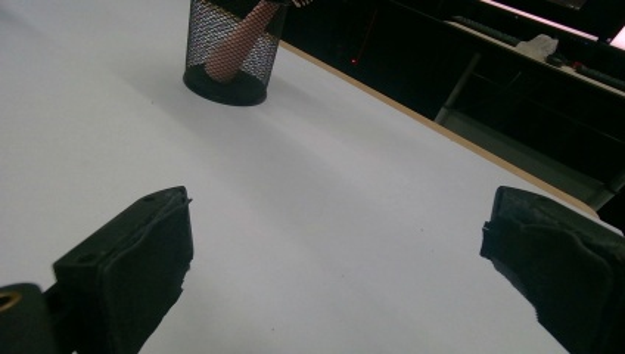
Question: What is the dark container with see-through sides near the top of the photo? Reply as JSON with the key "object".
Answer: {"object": "mesh cup"}

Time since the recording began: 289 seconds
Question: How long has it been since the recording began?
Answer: It has been 289 seconds since the recording began.

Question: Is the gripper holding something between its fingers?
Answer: No, there is nothing between the gripper's fingers.

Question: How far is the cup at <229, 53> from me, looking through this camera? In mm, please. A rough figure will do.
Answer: roughly 274 millimetres

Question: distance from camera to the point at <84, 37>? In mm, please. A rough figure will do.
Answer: roughly 316 millimetres

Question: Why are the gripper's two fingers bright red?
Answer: They aren't red; they're black.

